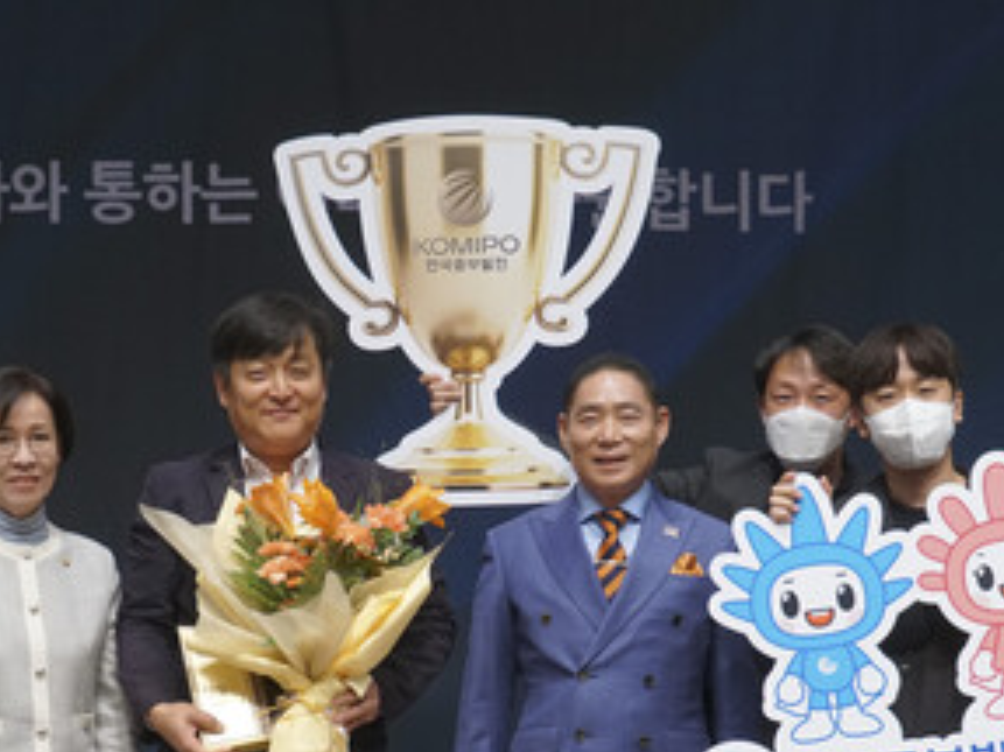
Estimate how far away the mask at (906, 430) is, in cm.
390.0
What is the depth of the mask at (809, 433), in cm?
429.0
